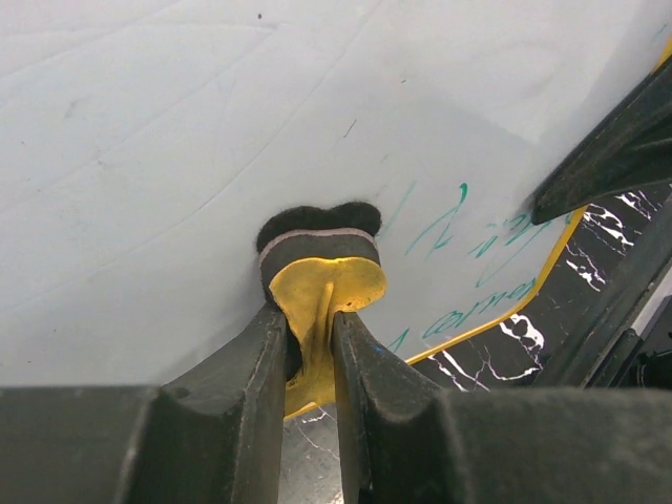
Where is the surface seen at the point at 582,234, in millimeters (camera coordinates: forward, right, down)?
(425, 226, -16)

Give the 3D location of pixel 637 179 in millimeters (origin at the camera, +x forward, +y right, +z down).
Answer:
(176, 114, -28)

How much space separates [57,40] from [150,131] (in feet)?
0.07

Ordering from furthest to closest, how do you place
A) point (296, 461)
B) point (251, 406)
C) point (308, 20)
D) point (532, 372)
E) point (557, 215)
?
1. point (532, 372)
2. point (296, 461)
3. point (557, 215)
4. point (308, 20)
5. point (251, 406)

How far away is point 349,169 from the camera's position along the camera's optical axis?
0.394 feet

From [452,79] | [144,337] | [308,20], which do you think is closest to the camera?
[308,20]

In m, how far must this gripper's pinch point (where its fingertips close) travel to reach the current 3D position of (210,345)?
0.04

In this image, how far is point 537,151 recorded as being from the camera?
0.15 metres

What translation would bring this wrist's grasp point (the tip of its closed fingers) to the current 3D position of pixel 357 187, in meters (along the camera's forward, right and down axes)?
(-0.022, 0.015, -0.037)

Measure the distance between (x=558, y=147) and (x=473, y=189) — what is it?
3.4cm

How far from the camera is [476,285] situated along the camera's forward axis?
0.21 meters

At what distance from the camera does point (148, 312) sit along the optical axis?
129 millimetres

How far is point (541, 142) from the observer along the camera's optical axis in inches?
5.86

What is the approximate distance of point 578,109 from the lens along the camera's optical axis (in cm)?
14.6

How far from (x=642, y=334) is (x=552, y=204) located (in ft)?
0.95

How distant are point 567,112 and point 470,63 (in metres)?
0.05

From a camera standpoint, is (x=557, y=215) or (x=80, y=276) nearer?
(x=80, y=276)

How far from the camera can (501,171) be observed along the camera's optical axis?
15.0cm

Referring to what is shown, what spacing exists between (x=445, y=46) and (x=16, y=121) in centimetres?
9.2

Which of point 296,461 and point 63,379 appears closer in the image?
point 63,379

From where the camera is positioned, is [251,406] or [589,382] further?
[589,382]

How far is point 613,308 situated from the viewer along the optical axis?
0.40 metres

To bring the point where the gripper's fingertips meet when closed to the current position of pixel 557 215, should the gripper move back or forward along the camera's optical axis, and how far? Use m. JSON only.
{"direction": "forward", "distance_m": 0.029}

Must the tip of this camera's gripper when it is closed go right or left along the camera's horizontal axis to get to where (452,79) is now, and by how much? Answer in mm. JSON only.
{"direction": "right", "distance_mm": 38}

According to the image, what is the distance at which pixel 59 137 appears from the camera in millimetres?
89

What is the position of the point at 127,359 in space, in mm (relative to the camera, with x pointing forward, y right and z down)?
(139, -66, 34)
